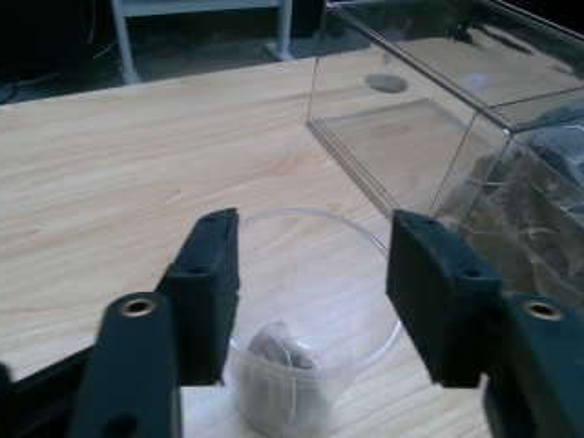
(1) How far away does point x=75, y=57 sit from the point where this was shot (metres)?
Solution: Roughly 1.347 metres from the viewpoint.
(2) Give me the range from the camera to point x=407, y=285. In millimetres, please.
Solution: Close to 92 millimetres.
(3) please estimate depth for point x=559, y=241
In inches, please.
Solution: Somewhere near 7.7 inches.
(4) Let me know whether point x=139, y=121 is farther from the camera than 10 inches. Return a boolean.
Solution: True
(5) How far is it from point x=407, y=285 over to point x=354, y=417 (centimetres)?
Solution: Straight line: 13.4 centimetres.
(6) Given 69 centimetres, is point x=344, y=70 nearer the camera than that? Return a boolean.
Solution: True
